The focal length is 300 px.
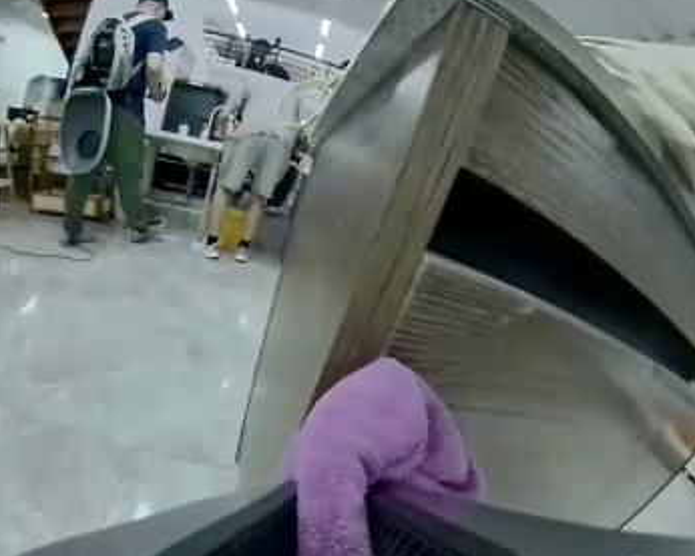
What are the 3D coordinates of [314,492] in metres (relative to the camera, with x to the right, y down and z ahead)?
(-0.009, 0.066, 0.078)

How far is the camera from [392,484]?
0.287 feet

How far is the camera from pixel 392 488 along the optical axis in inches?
3.35

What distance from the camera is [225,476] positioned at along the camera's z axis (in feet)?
1.890

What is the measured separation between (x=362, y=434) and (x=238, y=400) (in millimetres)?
879

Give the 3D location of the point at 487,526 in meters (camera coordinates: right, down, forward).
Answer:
(0.036, 0.059, 0.056)

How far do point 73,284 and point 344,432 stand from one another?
5.362ft

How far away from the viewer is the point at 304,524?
0.238ft

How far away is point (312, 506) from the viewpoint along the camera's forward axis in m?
0.075

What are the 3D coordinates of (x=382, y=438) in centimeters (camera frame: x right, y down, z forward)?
(1.2, 5.3, 9.1)

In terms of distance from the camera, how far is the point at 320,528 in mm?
71

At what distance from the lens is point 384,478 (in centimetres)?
8.9

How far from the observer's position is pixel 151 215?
2.157 m

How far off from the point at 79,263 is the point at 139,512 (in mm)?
1469

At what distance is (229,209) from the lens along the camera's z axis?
7.960 ft
